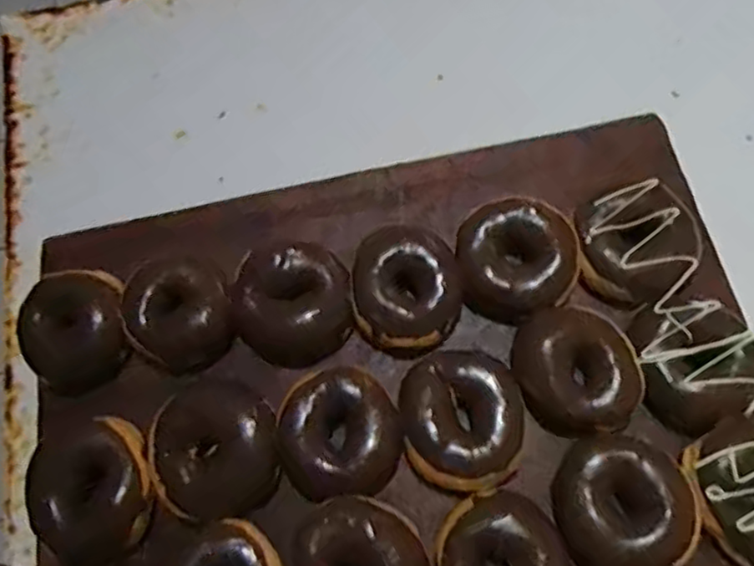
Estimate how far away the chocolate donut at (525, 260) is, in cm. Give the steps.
Endpoints: (516, 197), (516, 325)
Physical size: about 10.5 cm
Size in the image = 325 - 197 = 128 px
Focal length: about 640 px
Depth = focal length * physical size / size in the image = 640 * 10.5 / 128 = 52.5 cm
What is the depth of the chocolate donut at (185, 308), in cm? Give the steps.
Endpoints: (177, 257), (177, 374)
Physical size: about 9.6 cm
Size in the image = 374 - 257 = 117 px
Depth = focal length * physical size / size in the image = 640 * 9.6 / 117 = 52.5 cm
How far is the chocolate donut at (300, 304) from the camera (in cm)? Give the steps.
Endpoints: (291, 242), (291, 368)
Physical size: about 10.5 cm
Size in the image = 368 - 242 = 126 px
Depth = focal length * physical size / size in the image = 640 * 10.5 / 126 = 53.3 cm
